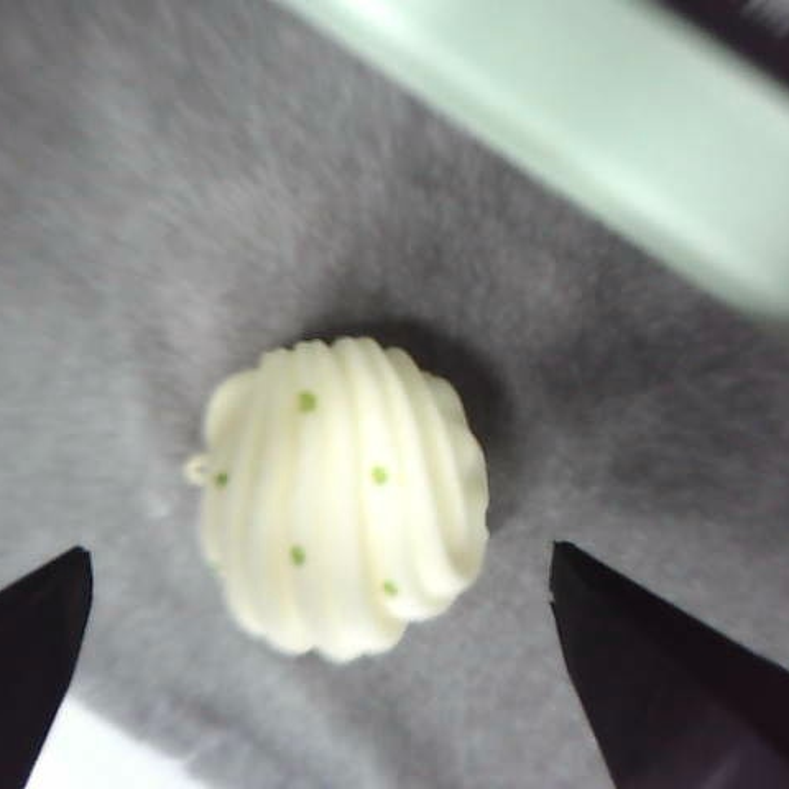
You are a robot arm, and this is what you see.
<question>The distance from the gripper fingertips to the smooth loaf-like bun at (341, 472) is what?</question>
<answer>1.8 cm</answer>
